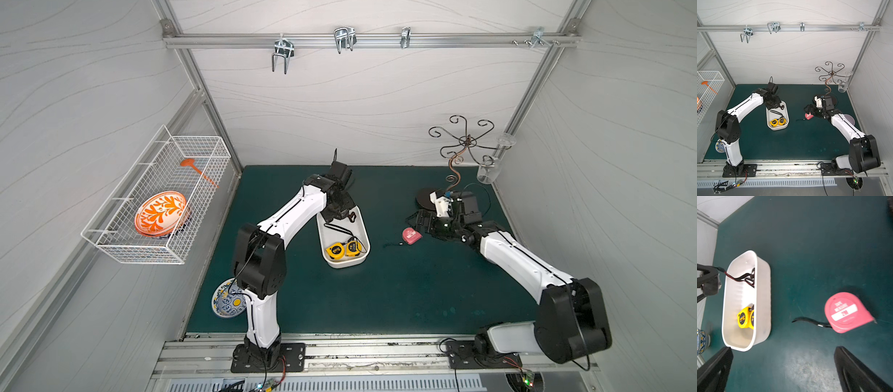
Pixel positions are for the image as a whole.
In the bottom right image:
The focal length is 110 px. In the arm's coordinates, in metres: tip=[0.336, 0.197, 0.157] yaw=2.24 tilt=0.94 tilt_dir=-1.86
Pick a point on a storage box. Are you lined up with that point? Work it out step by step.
Storage box: at (763, 297)
Going straight down, the gripper lands at: (831, 338)
Offset right in the image ≈ -0.150 m
Offset up in the image ≈ 0.086 m
Image right, in the arm's axes = (cos(yaw), sin(yaw)) = (cos(2.24), sin(2.24)) = (-0.620, 0.784)
Image up, in the arm's axes = (-sin(yaw), cos(yaw)) = (-0.784, -0.620)
Move = offset right × image right + offset up × image up = -0.150 × (-0.620, 0.784) + 0.086 × (-0.784, -0.620) = (0.026, -0.171) m
Goal = tip + move = (0.336, 0.197) + (0.026, -0.171) = (0.362, 0.026) m
Length of the move = √(0.026² + (-0.171)²) = 0.173 m
Lined up (within 0.02 m)? 0.173 ≥ 0.02, so no
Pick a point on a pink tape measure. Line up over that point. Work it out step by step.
Pink tape measure: at (846, 312)
Going straight down, the gripper lands at: (831, 338)
Offset right in the image ≈ 0.033 m
Offset up in the image ≈ 0.043 m
Image right, in the arm's axes = (cos(yaw), sin(yaw)) = (cos(2.24), sin(2.24)) = (-0.620, 0.784)
Image up, in the arm's axes = (-sin(yaw), cos(yaw)) = (-0.784, -0.620)
Move = offset right × image right + offset up × image up = 0.033 × (-0.620, 0.784) + 0.043 × (-0.784, -0.620) = (-0.054, -0.001) m
Goal = tip + move = (0.336, 0.197) + (-0.054, -0.001) = (0.282, 0.196) m
Length of the move = √((-0.054)² + (-0.001)²) = 0.054 m
Lined up already (within 0.02 m)? 0.054 ≥ 0.02, so no
